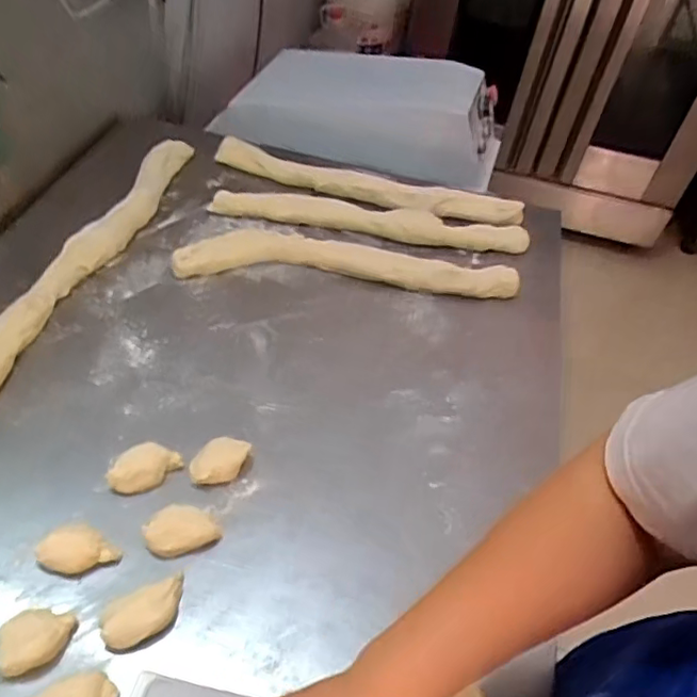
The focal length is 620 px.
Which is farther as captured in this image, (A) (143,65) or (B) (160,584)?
(A) (143,65)

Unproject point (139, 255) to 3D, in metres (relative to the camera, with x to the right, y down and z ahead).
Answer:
(-0.295, -0.131, 0.876)

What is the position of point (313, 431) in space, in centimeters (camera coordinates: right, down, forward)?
(-3.9, 9.4, 70.9)

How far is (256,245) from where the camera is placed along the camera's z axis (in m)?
0.892

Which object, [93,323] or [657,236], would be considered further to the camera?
[657,236]

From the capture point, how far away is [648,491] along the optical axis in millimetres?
353

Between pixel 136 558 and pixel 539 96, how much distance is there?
158.5 cm

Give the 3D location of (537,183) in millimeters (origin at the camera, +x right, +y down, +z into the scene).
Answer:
(650, -566, 2139)

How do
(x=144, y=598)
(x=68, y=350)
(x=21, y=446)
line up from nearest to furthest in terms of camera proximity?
(x=144, y=598) → (x=21, y=446) → (x=68, y=350)

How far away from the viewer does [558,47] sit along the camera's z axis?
154.4cm

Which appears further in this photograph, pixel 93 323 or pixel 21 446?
pixel 93 323

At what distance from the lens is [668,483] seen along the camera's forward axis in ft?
1.114

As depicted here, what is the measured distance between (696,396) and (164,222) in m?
0.791

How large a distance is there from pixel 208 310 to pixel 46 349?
7.90 inches

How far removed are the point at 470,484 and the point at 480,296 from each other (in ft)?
0.978

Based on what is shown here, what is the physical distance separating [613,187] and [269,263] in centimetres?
173.0

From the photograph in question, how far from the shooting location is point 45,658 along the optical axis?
51.0cm

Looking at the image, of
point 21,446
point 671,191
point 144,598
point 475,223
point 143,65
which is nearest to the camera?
point 144,598

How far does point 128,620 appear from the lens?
53.3 cm

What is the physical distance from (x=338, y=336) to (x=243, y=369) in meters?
0.130

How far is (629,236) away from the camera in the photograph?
86.17 inches

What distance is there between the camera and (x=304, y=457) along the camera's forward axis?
2.242 feet

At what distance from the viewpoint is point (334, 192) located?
1029 mm
